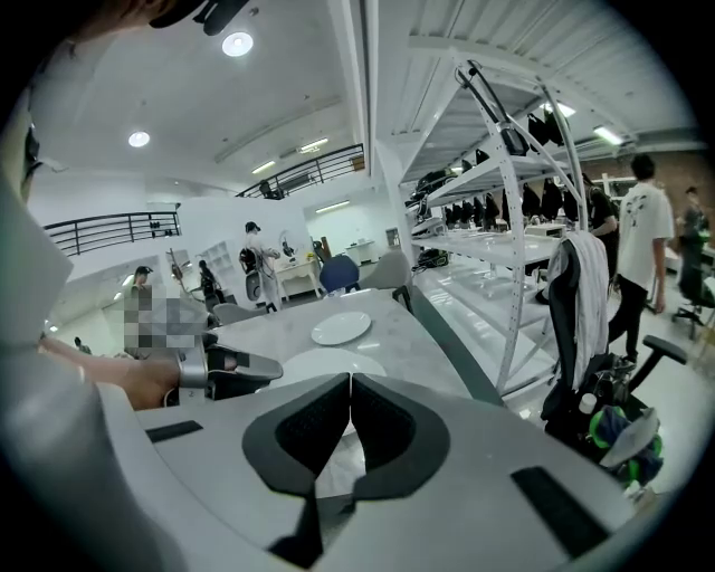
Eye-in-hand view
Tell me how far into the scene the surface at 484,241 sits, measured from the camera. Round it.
The camera is 3 ft from the surface at 484,241.

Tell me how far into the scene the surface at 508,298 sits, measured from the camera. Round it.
The camera is 3 ft from the surface at 508,298.

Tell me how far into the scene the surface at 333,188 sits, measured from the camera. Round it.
The camera is 15 ft from the surface at 333,188.

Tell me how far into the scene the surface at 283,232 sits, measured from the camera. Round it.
The camera is 12 ft from the surface at 283,232.

